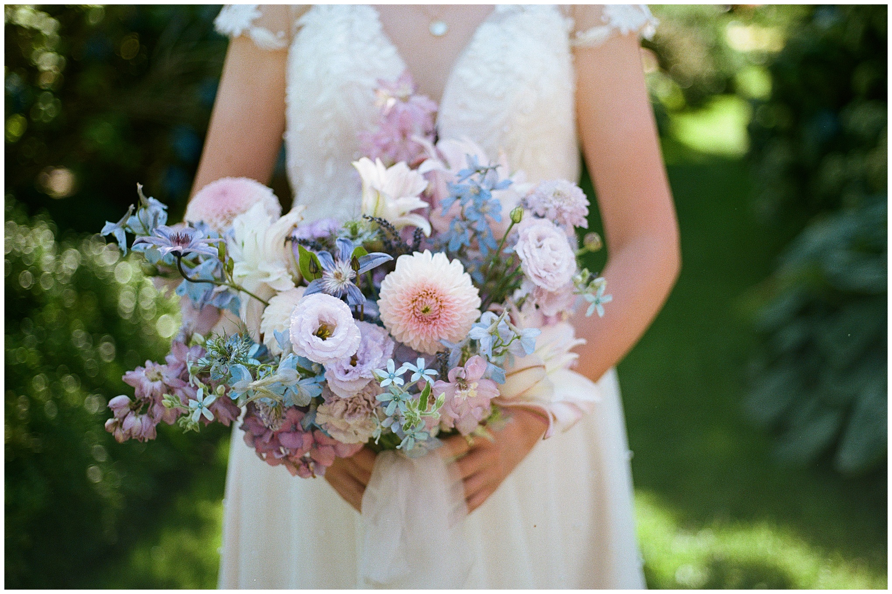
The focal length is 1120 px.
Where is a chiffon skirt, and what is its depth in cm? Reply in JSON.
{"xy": [500, 533], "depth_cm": 107.3}
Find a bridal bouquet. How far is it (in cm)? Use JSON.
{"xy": [362, 300], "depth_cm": 80.4}
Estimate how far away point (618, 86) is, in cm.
106.5
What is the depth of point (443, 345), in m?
0.81
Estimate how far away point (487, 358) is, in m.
0.80
